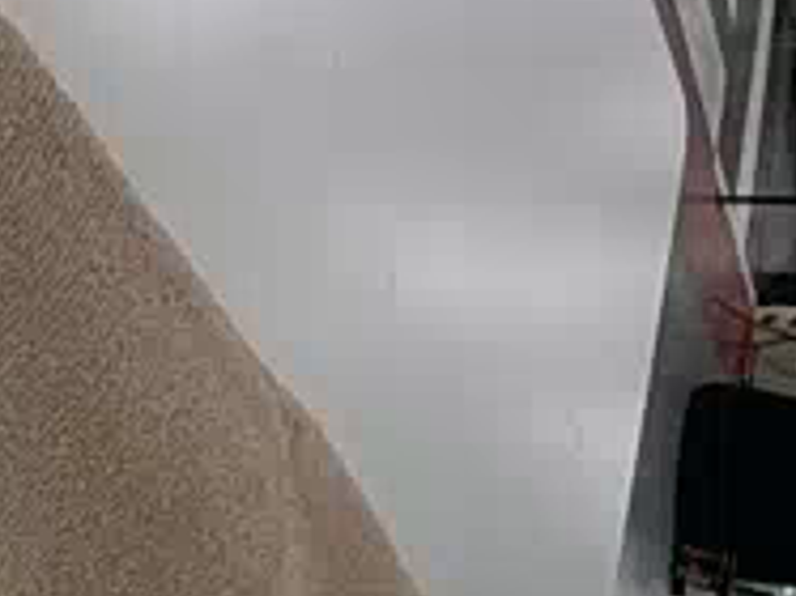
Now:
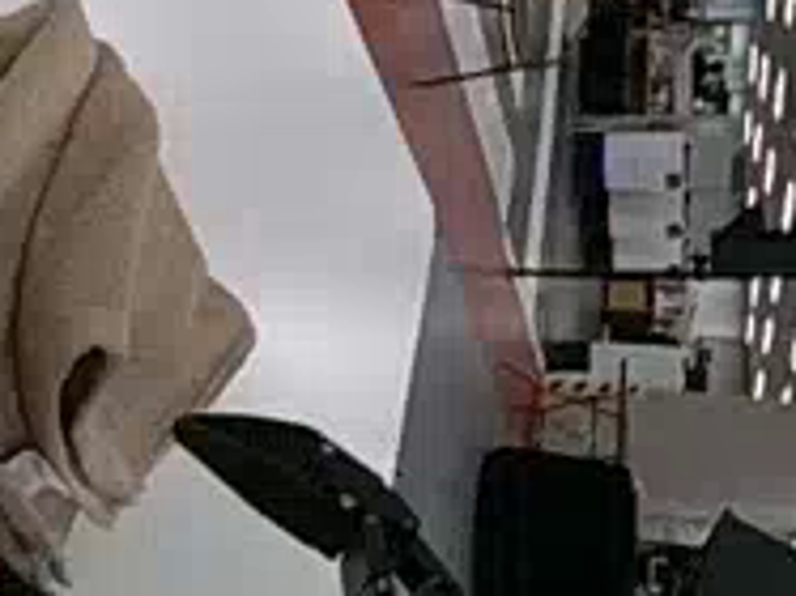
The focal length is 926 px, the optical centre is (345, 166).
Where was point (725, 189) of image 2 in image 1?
out of view
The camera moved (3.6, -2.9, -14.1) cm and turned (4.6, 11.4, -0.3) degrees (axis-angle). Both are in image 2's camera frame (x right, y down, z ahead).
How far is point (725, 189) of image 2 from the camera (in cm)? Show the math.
Match in image 1: out of view, so can't triangulate
Depth by eye ≈ 877.3 cm
